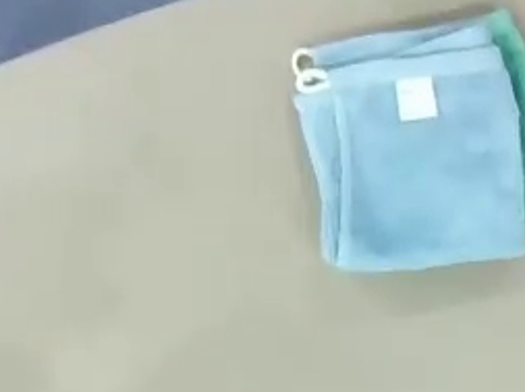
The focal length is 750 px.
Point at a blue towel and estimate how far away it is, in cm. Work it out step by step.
Location: (411, 123)
Endpoints: (311, 162), (519, 136)
Span in pixels = √((519 - 311)² + (162 - 136)²) = 210 px
Physical span ≈ 17.5 cm
Distance from the camera = focal length × physical span / span in pixels = 750 × 17.5 / 210 = 62.5 cm
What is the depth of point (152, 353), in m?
0.722
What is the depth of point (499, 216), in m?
0.598
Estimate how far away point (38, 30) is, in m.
1.622
